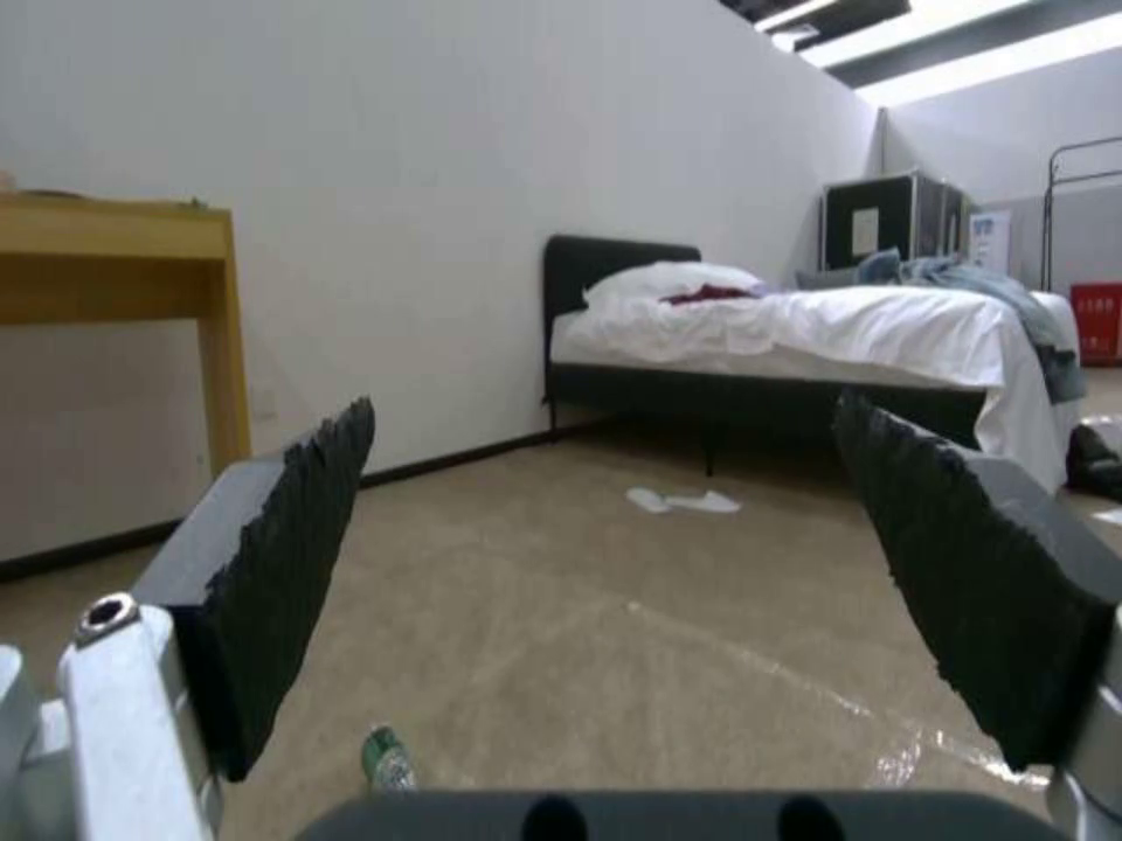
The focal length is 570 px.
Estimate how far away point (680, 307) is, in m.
2.413
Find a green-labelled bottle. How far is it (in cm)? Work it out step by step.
Position in the image: (385, 759)
Endpoints: (363, 768), (408, 754)
Apparent size = √((408 - 363)² + (768 - 754)²) = 47 px
Actual size ≈ 6.9 cm
Depth = focal length · actual size / apparent size = 570 · 6.9 / 47 = 83.7 cm
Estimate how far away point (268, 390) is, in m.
2.106
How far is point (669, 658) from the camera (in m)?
1.188
